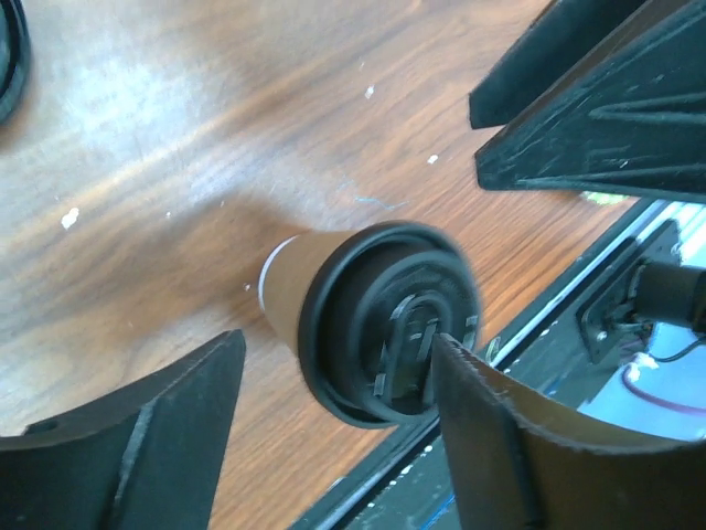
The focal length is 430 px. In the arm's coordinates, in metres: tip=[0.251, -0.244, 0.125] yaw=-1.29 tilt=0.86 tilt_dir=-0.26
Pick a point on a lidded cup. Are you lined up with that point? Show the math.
Lidded cup: pixel (363, 320)
Where the gripper would land, going straight down: (320, 330)
Error right in the image ≈ 0.012 m
Error up in the image ≈ 0.005 m
Image right, in the arm's axes = (cos(yaw), sin(yaw)) = (cos(-1.29), sin(-1.29)) = (0.277, -0.961)
Image up, in the arm's axes = (-sin(yaw), cos(yaw)) = (0.961, 0.277)
Move = error right · image right + error up · image up = 0.012 · (0.277, -0.961) + 0.005 · (0.961, 0.277) = (0.008, -0.010) m
Target = tip + move = (0.251, -0.244) + (0.008, -0.010) = (0.259, -0.254) m
Distance to move = √(0.008² + (-0.010)²) = 0.013 m
Lined up (within 0.02 m)? 0.013 < 0.02, so yes
